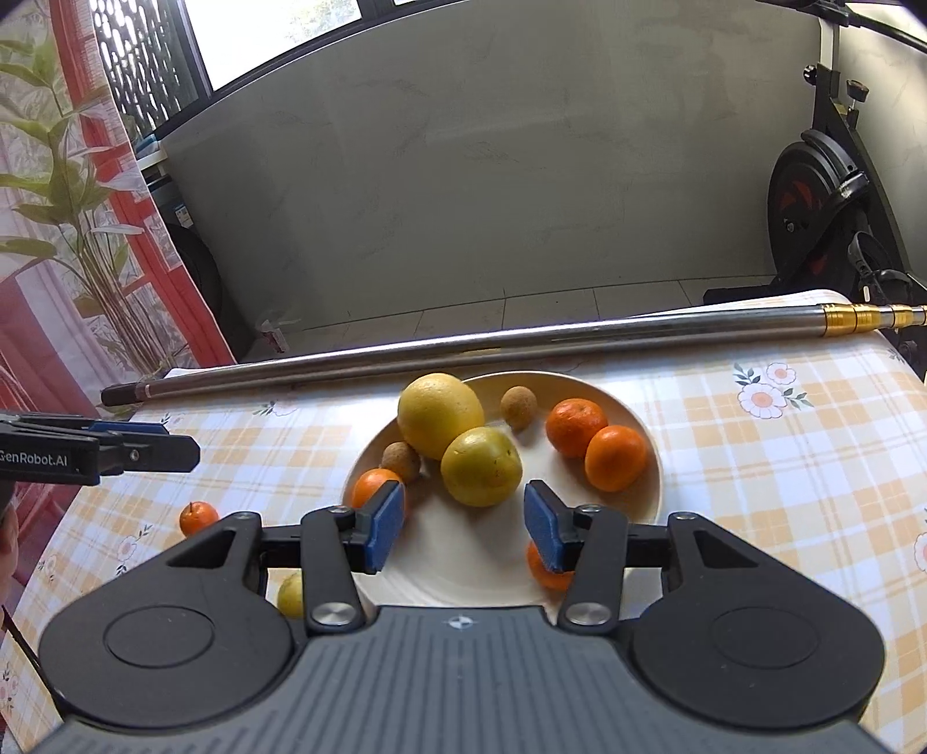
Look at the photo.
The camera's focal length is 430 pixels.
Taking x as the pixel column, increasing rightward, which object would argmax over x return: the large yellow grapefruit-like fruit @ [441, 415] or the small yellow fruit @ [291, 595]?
the large yellow grapefruit-like fruit

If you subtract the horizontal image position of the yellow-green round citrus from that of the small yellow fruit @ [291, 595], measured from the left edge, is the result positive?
no

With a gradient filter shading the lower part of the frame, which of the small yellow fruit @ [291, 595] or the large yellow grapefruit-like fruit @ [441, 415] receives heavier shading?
the small yellow fruit

